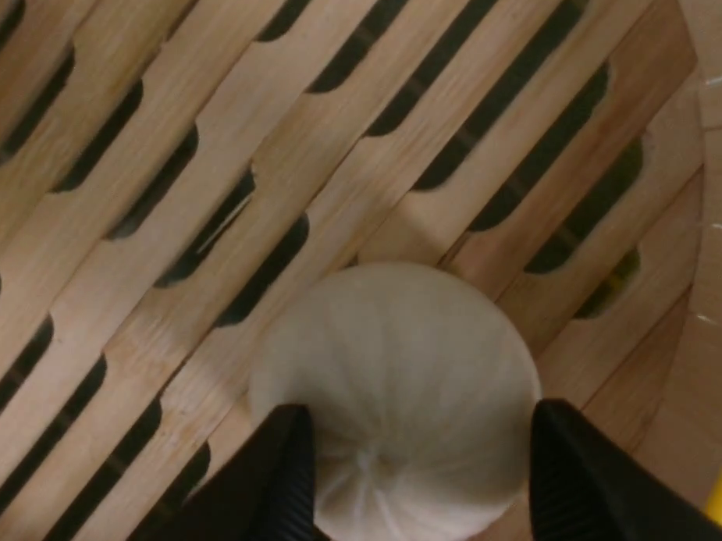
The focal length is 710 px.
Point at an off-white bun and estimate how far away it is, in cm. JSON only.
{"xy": [393, 350], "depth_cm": 11.4}
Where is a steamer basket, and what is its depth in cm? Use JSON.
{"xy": [556, 136], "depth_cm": 14.7}
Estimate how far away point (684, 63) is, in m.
0.140
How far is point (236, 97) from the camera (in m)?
0.147
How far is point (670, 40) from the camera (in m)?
0.139
